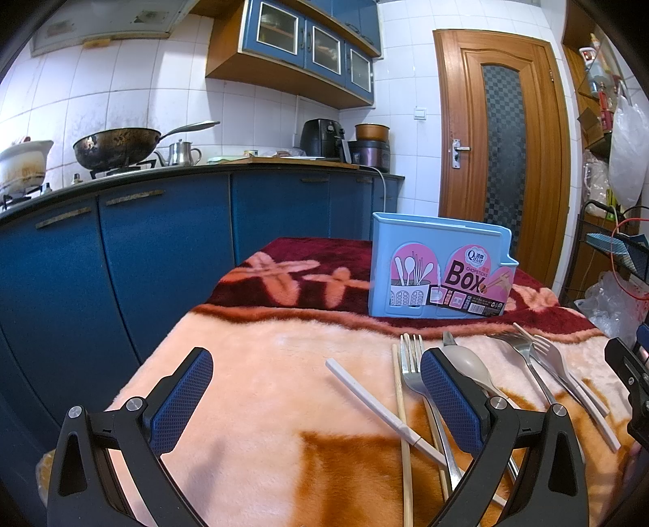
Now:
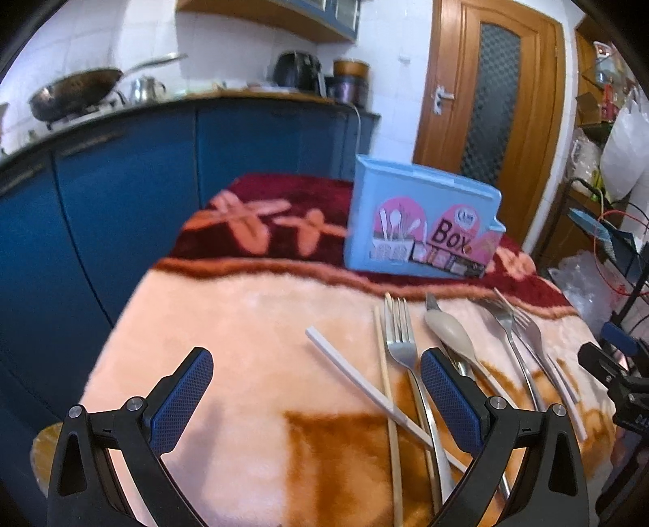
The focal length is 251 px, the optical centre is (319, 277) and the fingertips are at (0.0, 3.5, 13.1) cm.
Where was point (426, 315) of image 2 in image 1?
[442, 349]
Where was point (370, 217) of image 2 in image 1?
[387, 266]
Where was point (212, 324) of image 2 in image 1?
[241, 357]
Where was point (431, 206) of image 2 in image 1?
[442, 249]
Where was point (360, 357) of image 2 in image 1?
[377, 388]
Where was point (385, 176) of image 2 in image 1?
[397, 226]
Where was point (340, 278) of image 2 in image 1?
[362, 323]
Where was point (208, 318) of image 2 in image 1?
[238, 353]
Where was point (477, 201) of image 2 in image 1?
[486, 239]
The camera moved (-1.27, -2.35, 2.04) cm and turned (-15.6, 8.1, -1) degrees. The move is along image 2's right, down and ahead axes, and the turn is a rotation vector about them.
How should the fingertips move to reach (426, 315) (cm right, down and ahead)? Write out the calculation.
Match in image 1: (442, 349)
Lens distortion: too large to triangulate
Depth by eye ≈ 19.9 cm
Right of the camera ≈ 9.2 cm
Down from the camera ≈ 3.2 cm
Offset = (right, down, depth) − fingertips = (9.2, 3.2, 19.9) − (0.0, 3.5, 13.1) = (9.2, -0.3, 6.8) cm
Between the fingers? no
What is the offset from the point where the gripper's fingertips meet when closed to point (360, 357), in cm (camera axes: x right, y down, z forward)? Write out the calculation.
Match in image 1: (377, 388)
Lens distortion: too large to triangulate
Depth by eye ≈ 17.0 cm
Right of the camera ≈ 2.9 cm
Down from the camera ≈ 5.7 cm
Offset = (right, down, depth) − fingertips = (2.9, 5.7, 17.0) − (0.0, 3.5, 13.1) = (2.9, 2.2, 3.9) cm
Between the fingers? no
